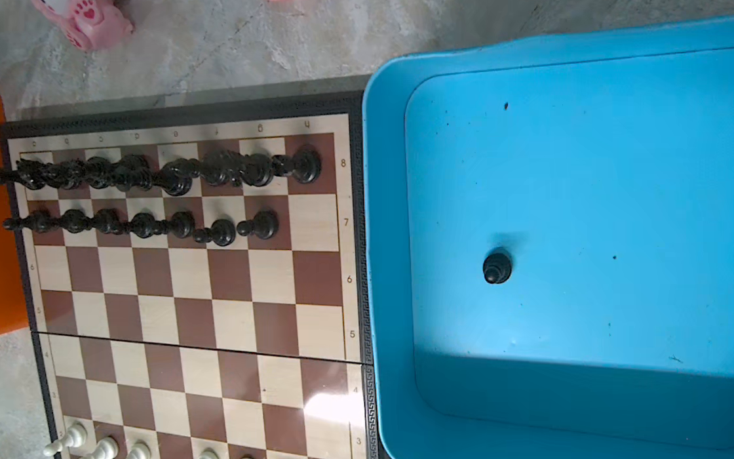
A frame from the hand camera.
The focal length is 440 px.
What depth would a depth sensor at the camera report for the spot at pixel [495, 81] (cm)? A rough figure will do. Write numbers in words.

twenty-three centimetres

Depth estimate for the spot at pixel [120, 201], please. Answer in cm. A rough figure will do. Write numbers in words.

thirty-three centimetres

what depth is the spot at pixel [448, 117] at
Answer in cm. A rough figure will do. Write numbers in words.

twenty-four centimetres

Are the camera and the spot at pixel [394, 268] separated by more than 10 centimetres?

yes

